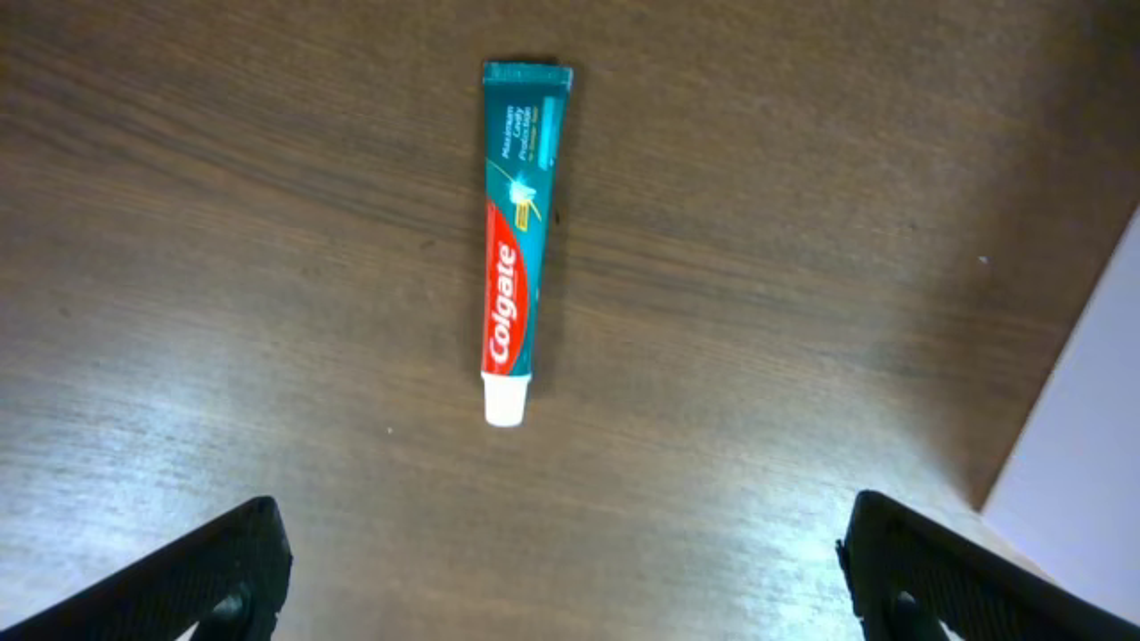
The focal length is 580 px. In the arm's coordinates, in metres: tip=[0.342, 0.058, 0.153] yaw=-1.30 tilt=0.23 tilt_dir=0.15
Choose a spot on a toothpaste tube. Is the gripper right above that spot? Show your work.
Toothpaste tube: at (524, 88)
Where the gripper would land: (559, 315)
Offset right in the image ≈ -0.013 m
Offset up in the image ≈ 0.092 m
Image right, in the arm's axes = (cos(yaw), sin(yaw)) = (cos(-1.30), sin(-1.30)) = (0.267, -0.964)
Image up, in the arm's axes = (-sin(yaw), cos(yaw)) = (0.964, 0.267)
Move = offset right × image right + offset up × image up = -0.013 × (0.267, -0.964) + 0.092 × (0.964, 0.267) = (0.085, 0.037) m
Target = tip + move = (0.342, 0.058) + (0.085, 0.037) = (0.427, 0.095) m
Length of the move = √(0.085² + 0.037²) = 0.093 m
Lined up (within 0.02 m)? 0.093 ≥ 0.02, so no
